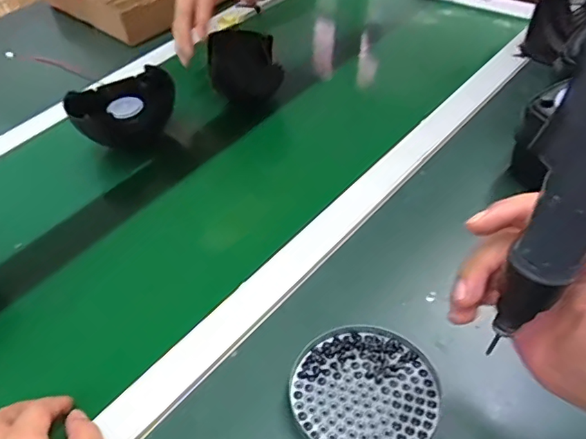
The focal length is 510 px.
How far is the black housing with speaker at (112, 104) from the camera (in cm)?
64.5
